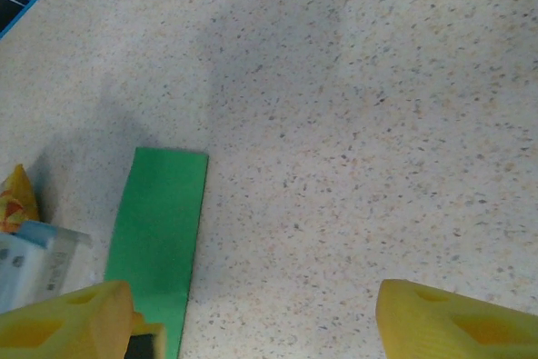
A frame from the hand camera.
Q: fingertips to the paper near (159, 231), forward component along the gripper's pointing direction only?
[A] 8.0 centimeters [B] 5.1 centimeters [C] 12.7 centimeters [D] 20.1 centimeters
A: D
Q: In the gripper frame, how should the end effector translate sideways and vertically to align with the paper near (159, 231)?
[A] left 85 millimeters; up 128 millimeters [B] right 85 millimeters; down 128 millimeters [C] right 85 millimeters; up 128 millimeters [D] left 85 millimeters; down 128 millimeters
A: D
